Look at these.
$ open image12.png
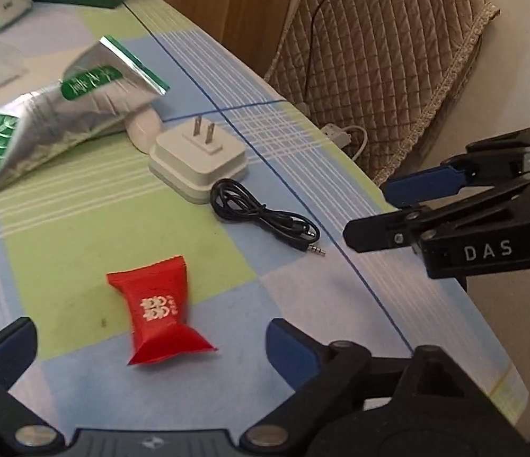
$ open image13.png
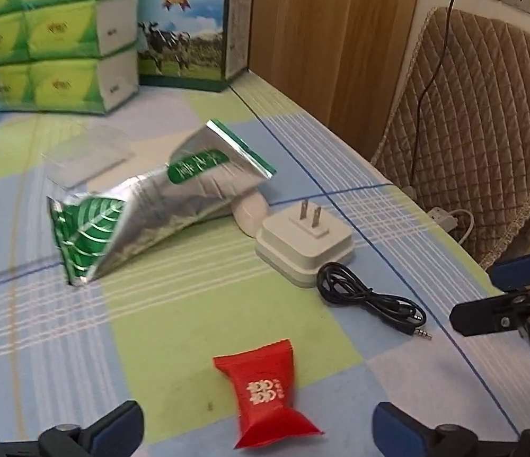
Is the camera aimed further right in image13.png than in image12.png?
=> no
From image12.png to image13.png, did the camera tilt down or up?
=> up
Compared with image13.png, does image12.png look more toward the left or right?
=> right
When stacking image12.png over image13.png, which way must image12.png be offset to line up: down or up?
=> down
